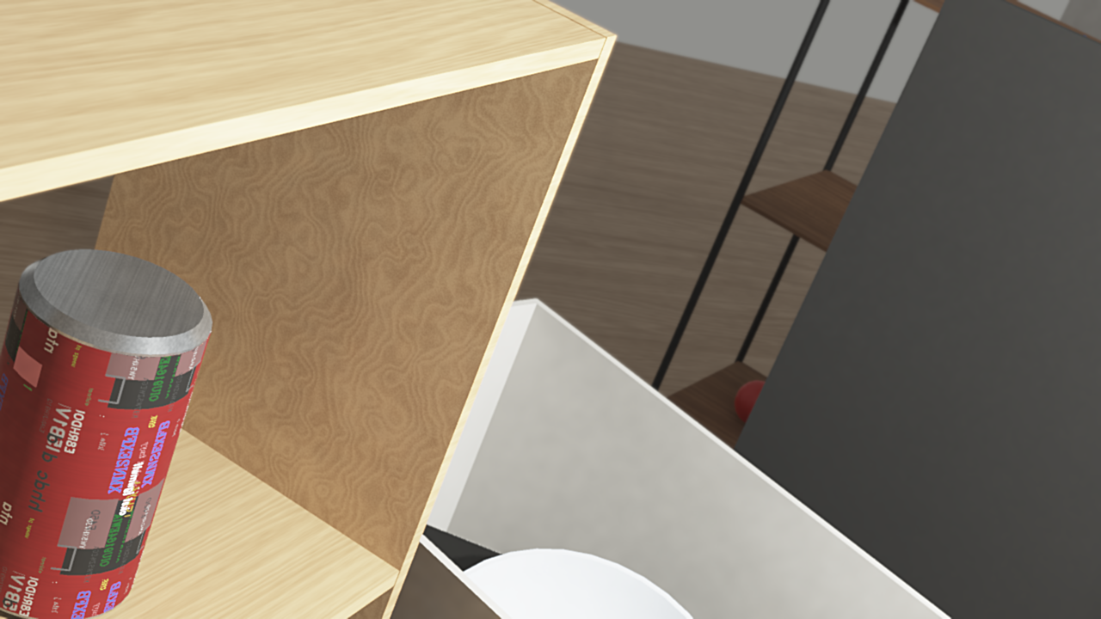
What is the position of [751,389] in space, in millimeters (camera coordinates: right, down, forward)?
(267, 106, 2259)

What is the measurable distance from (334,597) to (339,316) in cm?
11.4

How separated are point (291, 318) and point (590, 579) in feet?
1.049

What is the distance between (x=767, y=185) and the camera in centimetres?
535.7

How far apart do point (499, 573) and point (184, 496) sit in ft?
0.893

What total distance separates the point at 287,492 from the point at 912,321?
17.65 inches

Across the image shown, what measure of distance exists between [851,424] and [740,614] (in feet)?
0.477

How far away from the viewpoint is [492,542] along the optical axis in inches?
44.13

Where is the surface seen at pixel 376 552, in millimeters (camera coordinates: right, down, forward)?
(-73, 102, 714)

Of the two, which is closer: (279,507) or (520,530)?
(279,507)

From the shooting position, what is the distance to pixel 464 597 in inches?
30.66

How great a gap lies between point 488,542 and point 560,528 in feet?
0.215

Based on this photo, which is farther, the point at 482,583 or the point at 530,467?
the point at 530,467

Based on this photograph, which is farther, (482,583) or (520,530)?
(520,530)

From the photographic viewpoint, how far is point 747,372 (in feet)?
7.983

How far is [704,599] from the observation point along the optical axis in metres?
1.009

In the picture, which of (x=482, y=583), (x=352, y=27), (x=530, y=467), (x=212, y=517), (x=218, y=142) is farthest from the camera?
(x=530, y=467)

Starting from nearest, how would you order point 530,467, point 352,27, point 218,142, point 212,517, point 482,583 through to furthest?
point 218,142
point 352,27
point 212,517
point 482,583
point 530,467

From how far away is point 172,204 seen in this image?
0.720m

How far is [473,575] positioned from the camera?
92.3 cm

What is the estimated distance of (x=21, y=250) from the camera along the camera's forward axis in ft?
10.900

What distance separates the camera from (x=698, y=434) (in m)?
1.001

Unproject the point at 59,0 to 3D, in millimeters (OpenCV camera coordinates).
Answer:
(-131, -82, 452)
